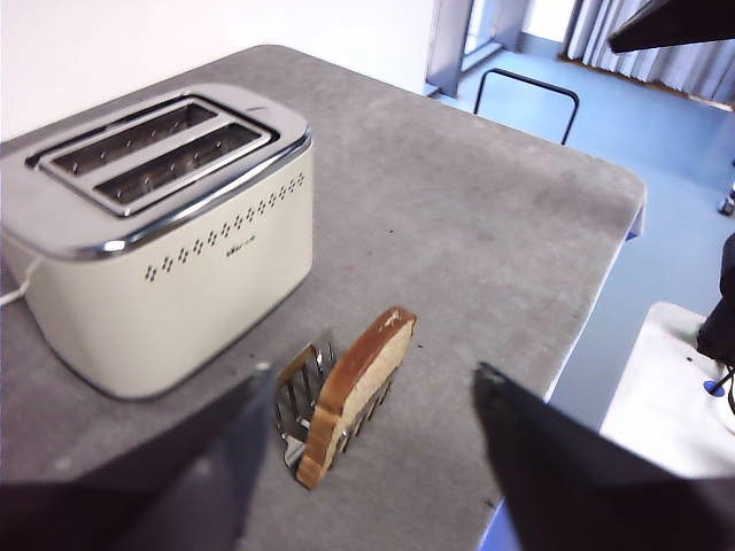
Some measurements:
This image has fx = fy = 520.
If this photo were flipped upside down, would the toaster near (x=162, y=230) appear above the bread near (x=357, y=392)? no
Does moving the bread near (x=357, y=392) a short way to the right in the image take it farther from the toaster near (x=162, y=230)? yes
To tow the toaster near (x=162, y=230) toward the nearer side edge of the picture, do you pull it right? no
